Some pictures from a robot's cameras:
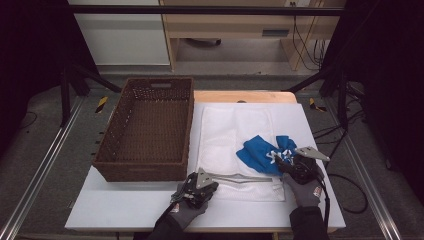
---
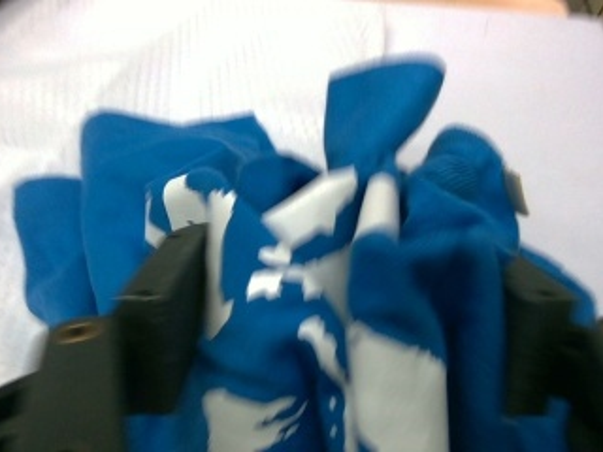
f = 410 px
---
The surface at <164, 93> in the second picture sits 9.3 in from the camera.
